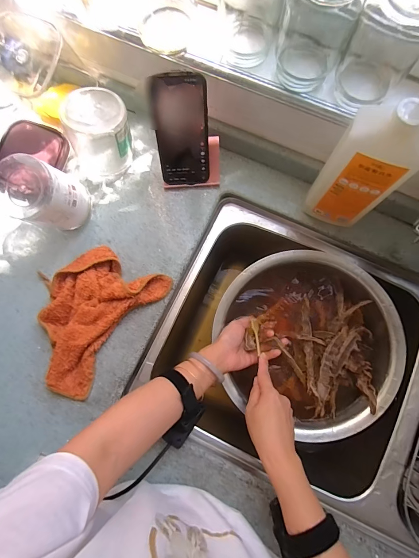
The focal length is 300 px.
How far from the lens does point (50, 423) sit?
458 millimetres

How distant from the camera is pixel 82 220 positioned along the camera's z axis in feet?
1.620

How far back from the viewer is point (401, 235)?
0.512 metres

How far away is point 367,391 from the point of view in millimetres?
483

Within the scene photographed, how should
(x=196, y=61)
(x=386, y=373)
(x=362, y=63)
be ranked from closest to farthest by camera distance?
(x=362, y=63)
(x=196, y=61)
(x=386, y=373)

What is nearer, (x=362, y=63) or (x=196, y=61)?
(x=362, y=63)

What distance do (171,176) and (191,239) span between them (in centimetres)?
11.1

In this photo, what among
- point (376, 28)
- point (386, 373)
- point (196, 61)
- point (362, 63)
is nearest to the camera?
point (376, 28)

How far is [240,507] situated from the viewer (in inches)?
16.70

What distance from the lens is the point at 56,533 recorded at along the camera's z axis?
0.760 ft

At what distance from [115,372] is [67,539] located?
0.786 ft

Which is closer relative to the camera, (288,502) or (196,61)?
(288,502)

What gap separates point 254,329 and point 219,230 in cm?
18.4

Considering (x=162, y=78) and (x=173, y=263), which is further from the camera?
(x=173, y=263)

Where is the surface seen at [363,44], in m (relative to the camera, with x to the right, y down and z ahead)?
(0.170, -0.259, 0.336)

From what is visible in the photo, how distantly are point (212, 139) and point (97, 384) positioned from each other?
0.418 meters

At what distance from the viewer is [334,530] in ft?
1.105

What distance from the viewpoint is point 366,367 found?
1.658 ft

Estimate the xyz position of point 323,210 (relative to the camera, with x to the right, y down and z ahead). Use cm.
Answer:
(17.8, -10.7, 47.3)

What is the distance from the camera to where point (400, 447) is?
46.2cm

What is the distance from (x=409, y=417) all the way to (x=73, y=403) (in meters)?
0.513

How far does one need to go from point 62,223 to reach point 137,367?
249mm

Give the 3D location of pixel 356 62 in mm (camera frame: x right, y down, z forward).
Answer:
(188, -277, 388)
